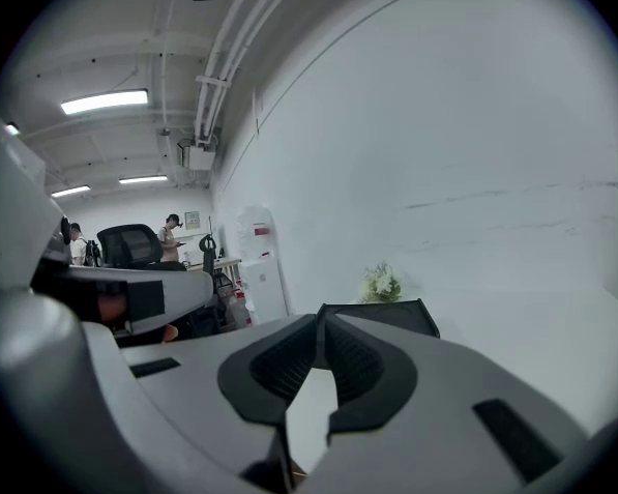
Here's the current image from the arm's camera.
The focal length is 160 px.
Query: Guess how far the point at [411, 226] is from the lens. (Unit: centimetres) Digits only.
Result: 47.6
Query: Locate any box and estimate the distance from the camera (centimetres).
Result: [391, 313], 29.8 centimetres
